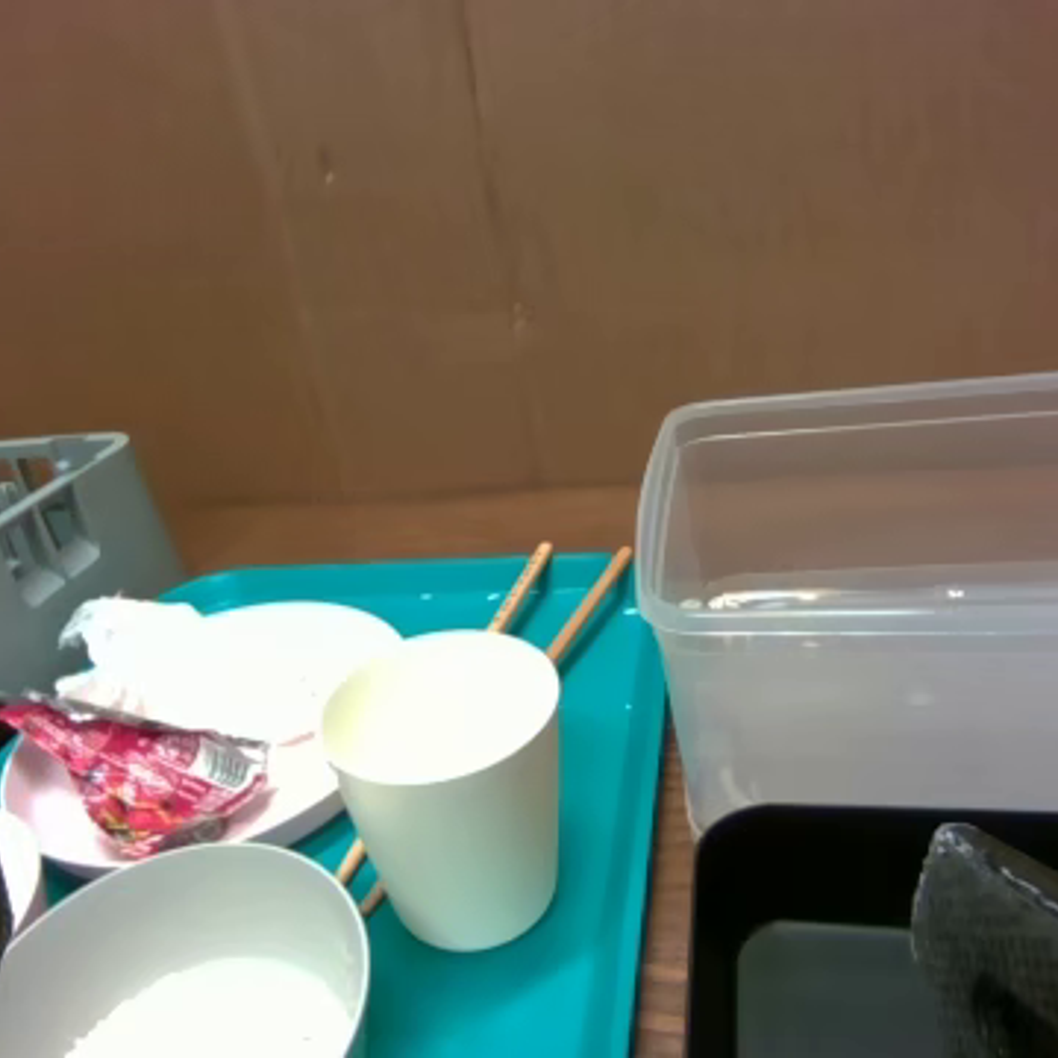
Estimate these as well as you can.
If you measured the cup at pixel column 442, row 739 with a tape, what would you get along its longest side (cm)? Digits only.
10.2
